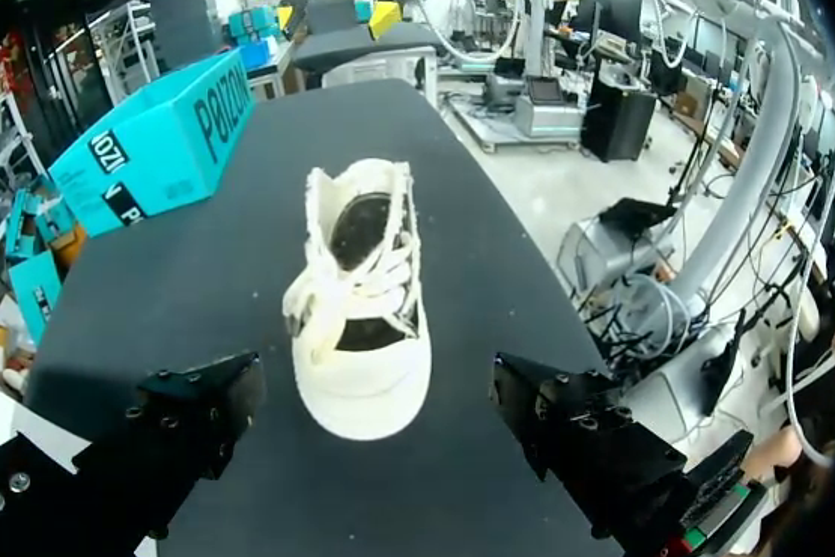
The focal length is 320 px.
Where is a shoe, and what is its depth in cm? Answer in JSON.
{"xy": [357, 307], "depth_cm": 18.6}
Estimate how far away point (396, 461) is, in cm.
17.7
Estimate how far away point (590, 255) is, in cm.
86.0
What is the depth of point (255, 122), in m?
0.596
